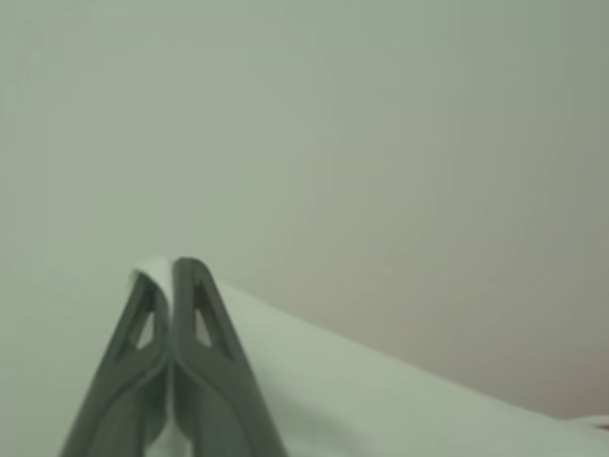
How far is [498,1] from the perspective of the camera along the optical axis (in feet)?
1.113

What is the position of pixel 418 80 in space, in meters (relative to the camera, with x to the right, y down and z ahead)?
(0.061, -0.082, 0.334)

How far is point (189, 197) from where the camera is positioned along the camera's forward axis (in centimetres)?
25.1

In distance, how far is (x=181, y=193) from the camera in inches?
9.90

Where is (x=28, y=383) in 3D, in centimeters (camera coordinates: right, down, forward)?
(-10.7, 6.1, 19.4)

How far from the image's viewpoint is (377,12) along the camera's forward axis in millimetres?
313

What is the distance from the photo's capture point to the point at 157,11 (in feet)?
0.875

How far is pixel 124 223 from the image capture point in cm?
21.3

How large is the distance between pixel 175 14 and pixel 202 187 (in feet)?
0.292

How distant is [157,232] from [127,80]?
0.090 meters

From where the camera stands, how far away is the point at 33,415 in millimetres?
196

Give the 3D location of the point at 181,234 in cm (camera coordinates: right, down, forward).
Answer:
(-5.1, 0.2, 22.6)

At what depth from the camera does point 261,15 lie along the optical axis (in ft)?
0.944

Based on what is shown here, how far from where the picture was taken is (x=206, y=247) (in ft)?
0.736

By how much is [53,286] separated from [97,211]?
3.7cm

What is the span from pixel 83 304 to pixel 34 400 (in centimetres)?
4.4
